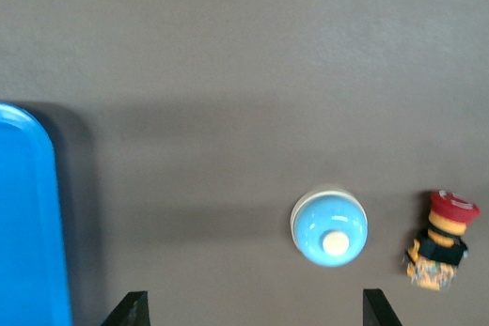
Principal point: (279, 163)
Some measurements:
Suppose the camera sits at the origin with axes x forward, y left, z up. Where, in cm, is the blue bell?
(27.7, -3.8, -4.8)
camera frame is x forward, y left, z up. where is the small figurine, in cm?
(29.6, -13.1, -6.4)
